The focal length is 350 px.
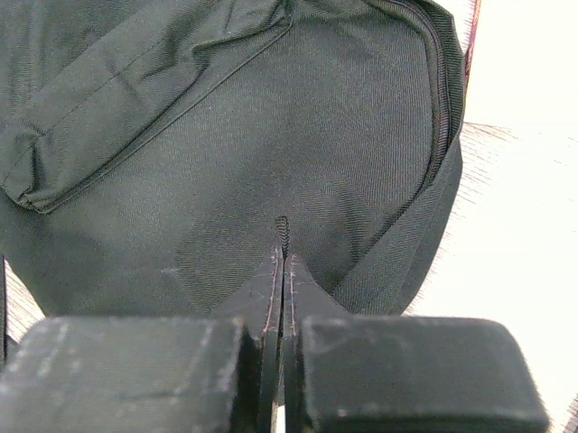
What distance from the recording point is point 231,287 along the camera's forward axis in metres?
0.226

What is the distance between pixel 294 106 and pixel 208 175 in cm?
7.4

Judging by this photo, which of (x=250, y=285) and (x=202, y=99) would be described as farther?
(x=202, y=99)

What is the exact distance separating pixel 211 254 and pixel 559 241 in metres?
0.216

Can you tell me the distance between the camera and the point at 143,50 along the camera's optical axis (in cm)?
24.3

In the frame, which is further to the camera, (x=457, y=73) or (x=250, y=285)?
(x=457, y=73)

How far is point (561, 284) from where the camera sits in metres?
0.210

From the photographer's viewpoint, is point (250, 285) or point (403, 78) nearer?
point (250, 285)

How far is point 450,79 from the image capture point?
0.228 m

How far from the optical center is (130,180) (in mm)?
246

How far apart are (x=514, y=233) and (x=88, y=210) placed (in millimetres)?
283

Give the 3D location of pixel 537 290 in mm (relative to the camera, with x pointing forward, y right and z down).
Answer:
(212, 150, 45)

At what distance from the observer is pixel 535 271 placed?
213mm

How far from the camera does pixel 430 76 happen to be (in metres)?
0.232

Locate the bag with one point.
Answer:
(282, 226)

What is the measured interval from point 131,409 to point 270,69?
24.5 centimetres

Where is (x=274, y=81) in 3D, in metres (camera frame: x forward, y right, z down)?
(0.242, -0.011, -0.092)

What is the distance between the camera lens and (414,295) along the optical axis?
8.58 inches
